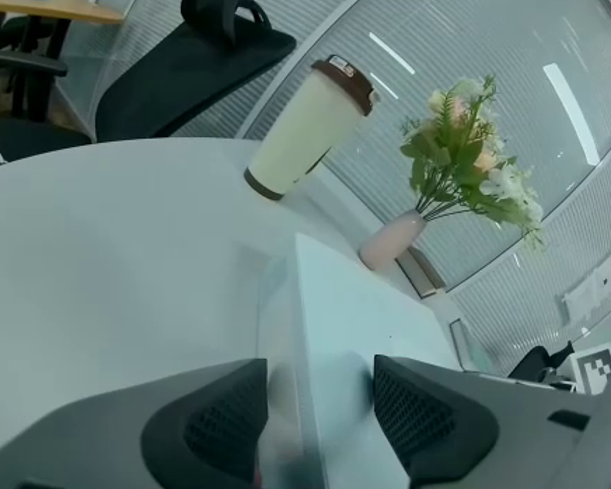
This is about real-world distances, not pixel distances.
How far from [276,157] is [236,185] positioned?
0.207 ft

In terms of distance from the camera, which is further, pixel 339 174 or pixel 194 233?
pixel 339 174

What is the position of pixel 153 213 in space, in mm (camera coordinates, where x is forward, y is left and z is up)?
(155, 125, 26)

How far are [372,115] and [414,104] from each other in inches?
6.07

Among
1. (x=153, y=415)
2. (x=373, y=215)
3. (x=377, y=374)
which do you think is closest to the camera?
(x=153, y=415)

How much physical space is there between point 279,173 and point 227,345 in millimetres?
216

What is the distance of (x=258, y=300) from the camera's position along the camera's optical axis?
0.168 m

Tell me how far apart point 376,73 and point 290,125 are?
63.4 cm

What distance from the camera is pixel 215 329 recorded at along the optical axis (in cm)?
12.8

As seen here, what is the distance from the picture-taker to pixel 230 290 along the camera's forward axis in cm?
15.8

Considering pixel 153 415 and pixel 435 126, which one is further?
pixel 435 126

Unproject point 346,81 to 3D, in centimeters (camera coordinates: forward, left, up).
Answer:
(19.4, -4.1, 17.5)

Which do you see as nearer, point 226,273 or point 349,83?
point 226,273

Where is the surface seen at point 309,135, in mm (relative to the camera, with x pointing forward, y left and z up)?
(237, -3, 130)

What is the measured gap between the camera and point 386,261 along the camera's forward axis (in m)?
0.360

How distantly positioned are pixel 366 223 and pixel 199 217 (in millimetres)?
491

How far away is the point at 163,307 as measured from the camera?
0.380ft

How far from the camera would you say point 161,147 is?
21.5 cm

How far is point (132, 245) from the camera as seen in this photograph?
0.415 ft

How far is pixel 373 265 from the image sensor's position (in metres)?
0.366

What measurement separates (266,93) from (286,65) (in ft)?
0.414

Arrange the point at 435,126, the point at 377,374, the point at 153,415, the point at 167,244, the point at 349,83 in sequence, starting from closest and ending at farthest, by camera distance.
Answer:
the point at 153,415 < the point at 377,374 < the point at 167,244 < the point at 349,83 < the point at 435,126

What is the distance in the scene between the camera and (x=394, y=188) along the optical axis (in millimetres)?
754
